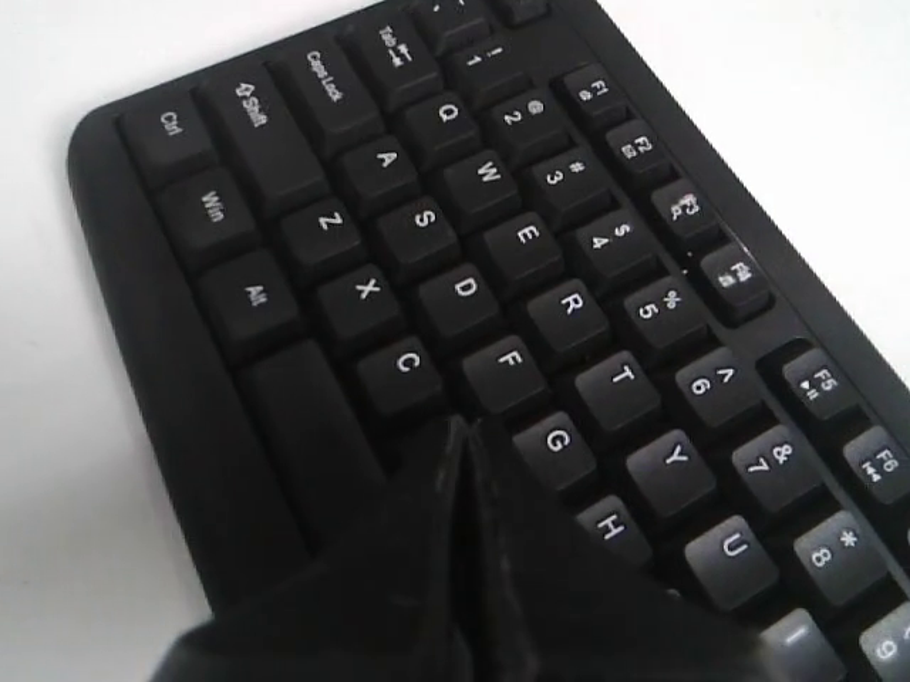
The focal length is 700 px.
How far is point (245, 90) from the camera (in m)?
0.171
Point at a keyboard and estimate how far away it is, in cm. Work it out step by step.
Location: (408, 213)
Endpoints: (118, 341), (868, 341)
Span in the image = 868 - 118 = 750 px
Real span ≈ 16.5 cm
Depth = focal length · real span / span in the image = 700 · 16.5 / 750 = 15.4 cm
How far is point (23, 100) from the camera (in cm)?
18.8
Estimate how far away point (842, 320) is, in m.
0.159
